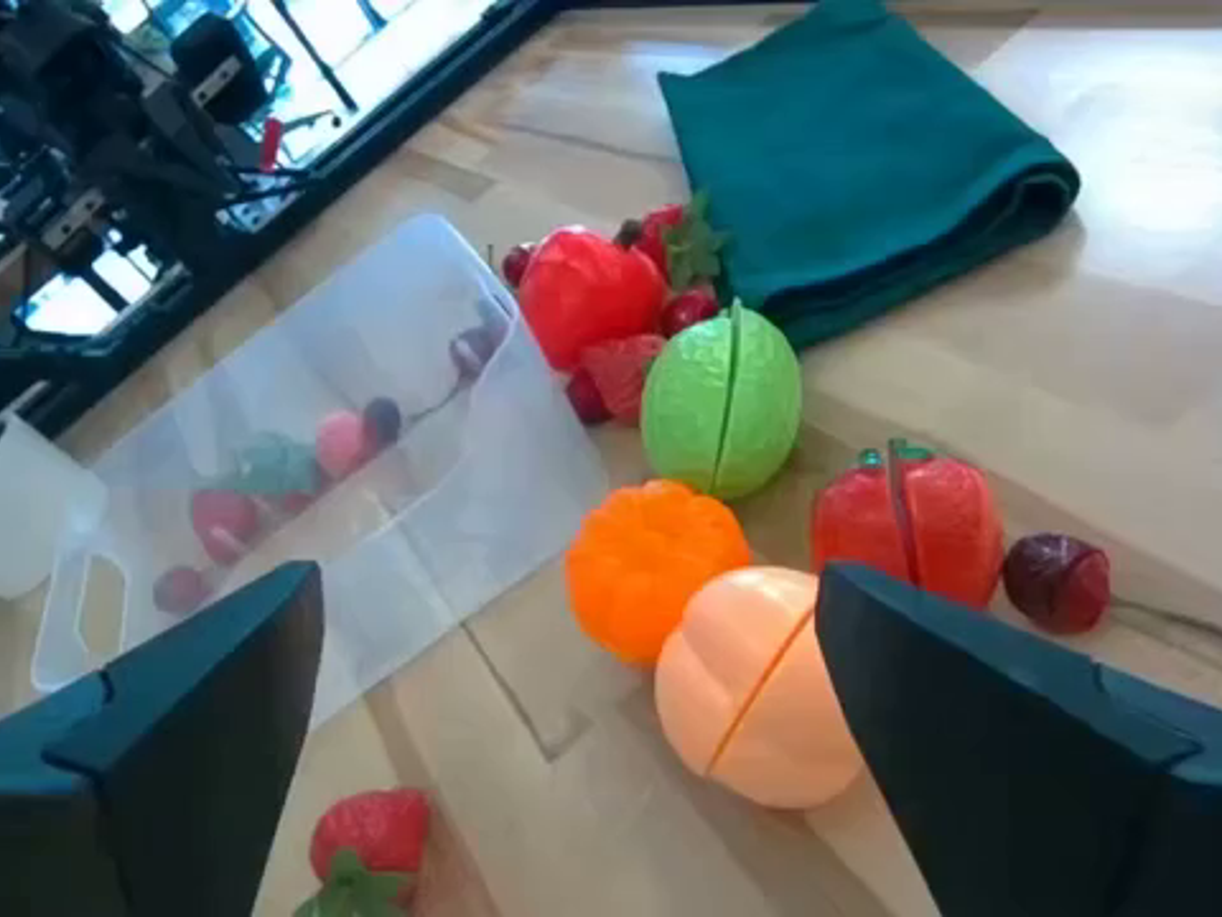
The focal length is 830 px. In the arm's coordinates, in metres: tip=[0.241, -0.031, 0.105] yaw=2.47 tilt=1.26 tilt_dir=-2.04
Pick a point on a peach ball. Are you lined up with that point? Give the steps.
Peach ball: pixel (762, 686)
Going straight down, the gripper lands at: (855, 896)
Gap right in the image ≈ 0.002 m
Gap up in the image ≈ 0.027 m
Image right, in the arm's axes = (cos(yaw), sin(yaw)) = (cos(2.47), sin(2.47)) = (-0.783, 0.622)
Image up, in the arm's axes = (-sin(yaw), cos(yaw)) = (-0.622, -0.783)
Move = gap right * image right + gap up * image up = 0.002 * (-0.783, 0.622) + 0.027 * (-0.622, -0.783) = (-0.018, -0.020) m
Goal = tip + move = (0.241, -0.031) + (-0.018, -0.020) = (0.223, -0.051) m
Distance to move = sqrt((-0.018)^2 + (-0.020)^2) = 0.027 m
Lined up (within 0.02 m)? 0.027 >= 0.02, so no
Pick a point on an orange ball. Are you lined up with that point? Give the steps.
Orange ball: pixel (653, 566)
Going straight down, the gripper lands at: (855, 896)
Gap right in the image ≈ -0.021 m
Gap up in the image ≈ 0.078 m
Image right, in the arm's axes = (cos(yaw), sin(yaw)) = (cos(2.47), sin(2.47)) = (-0.783, 0.622)
Image up, in the arm's axes = (-sin(yaw), cos(yaw)) = (-0.622, -0.783)
Move = gap right * image right + gap up * image up = -0.021 * (-0.783, 0.622) + 0.078 * (-0.622, -0.783) = (-0.032, -0.074) m
Goal = tip + move = (0.241, -0.031) + (-0.032, -0.074) = (0.209, -0.105) m
Distance to move = sqrt((-0.032)^2 + (-0.074)^2) = 0.081 m
Lined up (within 0.02 m)? 0.081 >= 0.02, so no
